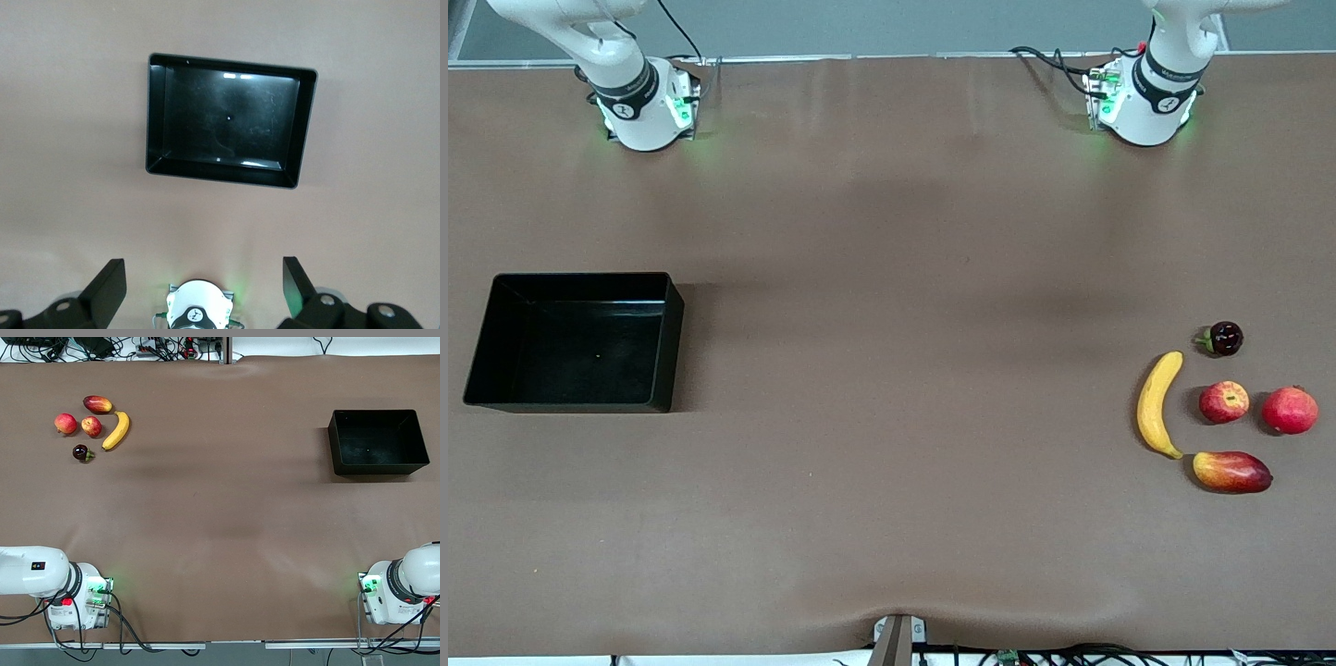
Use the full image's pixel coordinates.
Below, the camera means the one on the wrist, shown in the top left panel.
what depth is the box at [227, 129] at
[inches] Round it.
25

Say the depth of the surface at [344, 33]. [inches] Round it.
22

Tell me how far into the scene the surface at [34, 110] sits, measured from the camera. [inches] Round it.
26

